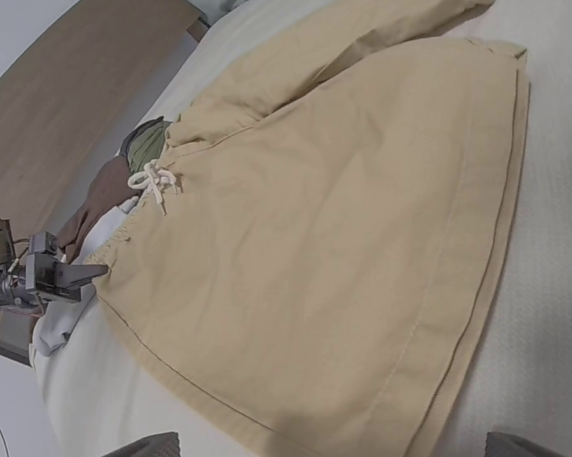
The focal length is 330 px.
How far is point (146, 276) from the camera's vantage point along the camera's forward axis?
327 millimetres

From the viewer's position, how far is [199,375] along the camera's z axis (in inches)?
7.79

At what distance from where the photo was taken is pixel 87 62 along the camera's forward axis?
1.046 meters

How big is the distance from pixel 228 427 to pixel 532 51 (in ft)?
0.845

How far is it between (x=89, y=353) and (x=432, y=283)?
0.420 metres

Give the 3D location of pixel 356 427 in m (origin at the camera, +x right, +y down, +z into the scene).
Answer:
(0.025, 0.075, 0.109)

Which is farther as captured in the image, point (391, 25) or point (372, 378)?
point (391, 25)

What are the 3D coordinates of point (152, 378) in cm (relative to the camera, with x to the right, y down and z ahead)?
(-10.9, 11.5, 23.9)

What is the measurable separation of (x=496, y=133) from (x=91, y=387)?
432mm

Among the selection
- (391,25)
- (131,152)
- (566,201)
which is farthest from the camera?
(131,152)

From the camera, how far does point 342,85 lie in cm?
21.7

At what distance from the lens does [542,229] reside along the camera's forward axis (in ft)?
0.330

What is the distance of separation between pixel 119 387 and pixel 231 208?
19.7 cm

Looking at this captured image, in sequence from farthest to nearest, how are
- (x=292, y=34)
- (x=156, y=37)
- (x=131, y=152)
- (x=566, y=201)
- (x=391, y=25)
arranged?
(x=156, y=37) → (x=131, y=152) → (x=292, y=34) → (x=391, y=25) → (x=566, y=201)

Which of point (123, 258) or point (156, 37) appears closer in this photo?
point (123, 258)

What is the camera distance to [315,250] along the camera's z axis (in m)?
0.180

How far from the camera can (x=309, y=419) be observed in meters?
0.126

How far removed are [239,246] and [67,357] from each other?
41.7cm

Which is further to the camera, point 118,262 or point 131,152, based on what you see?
point 131,152

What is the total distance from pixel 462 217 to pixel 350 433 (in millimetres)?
98

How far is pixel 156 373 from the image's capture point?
22.5 centimetres

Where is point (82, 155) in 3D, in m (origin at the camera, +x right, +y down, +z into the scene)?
(-0.669, -0.251, 1.014)

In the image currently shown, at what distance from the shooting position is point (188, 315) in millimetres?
239
